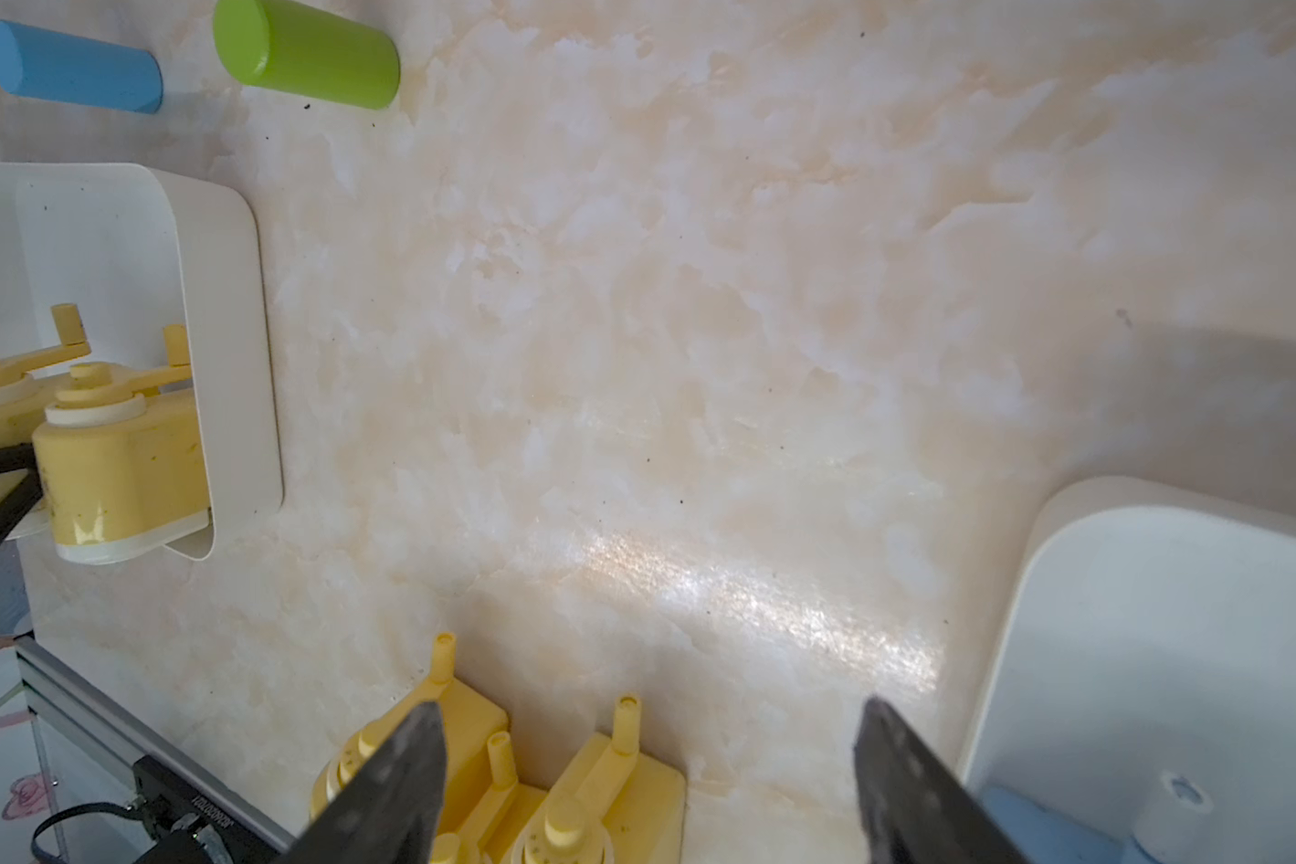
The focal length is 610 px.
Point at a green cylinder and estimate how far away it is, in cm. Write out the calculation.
Pixel: (289, 47)
Endpoints: (291, 92), (319, 9)
Span in the image = √((319 - 291)² + (92 - 9)²) = 88 px
Actual span ≈ 3.0 cm
Depth = focal length · actual span / span in the image = 610 · 3.0 / 88 = 20.8 cm
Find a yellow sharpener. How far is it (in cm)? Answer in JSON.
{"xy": [118, 439], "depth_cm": 27.5}
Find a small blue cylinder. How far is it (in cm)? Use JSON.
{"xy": [57, 67], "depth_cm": 28.4}
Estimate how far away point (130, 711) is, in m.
0.49
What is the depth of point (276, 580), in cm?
36.6
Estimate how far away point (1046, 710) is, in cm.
19.0
